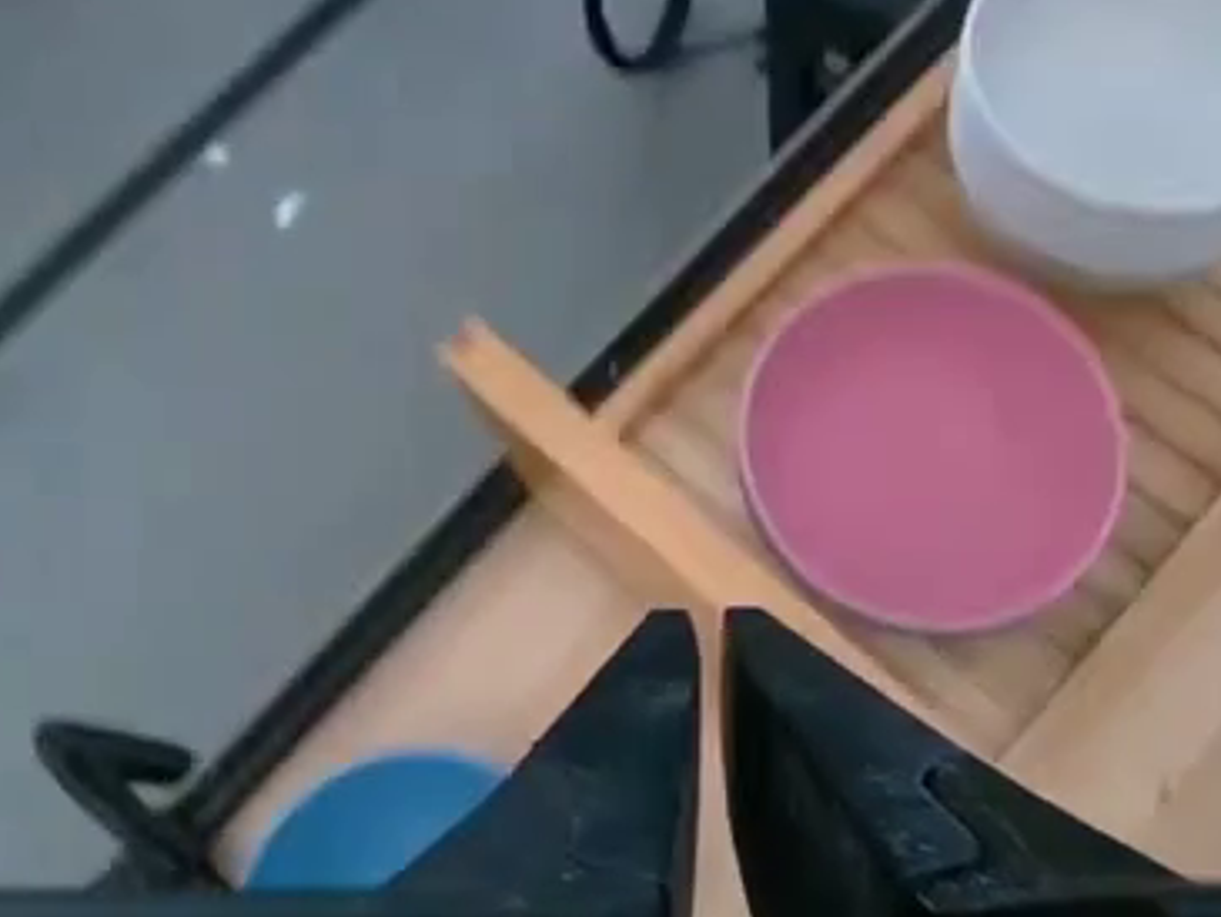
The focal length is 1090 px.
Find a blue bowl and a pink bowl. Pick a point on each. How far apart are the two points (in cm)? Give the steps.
Blue bowl: pixel (386, 808), depth ≈ 44.2 cm
Pink bowl: pixel (928, 426), depth ≈ 46.4 cm
Gap across the image ≈ 27.6 cm
Depth gap = 46.4 - 44.2 = 2.2 cm
Distance = sqrt(gap across the image^2 + depth gap^2) = sqrt(27.6^2 + 2.2^2) = 27.7 cm
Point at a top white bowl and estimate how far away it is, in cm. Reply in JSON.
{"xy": [1159, 75], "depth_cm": 46.9}
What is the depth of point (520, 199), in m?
1.569
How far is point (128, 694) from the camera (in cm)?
139.3
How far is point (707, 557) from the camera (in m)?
0.342
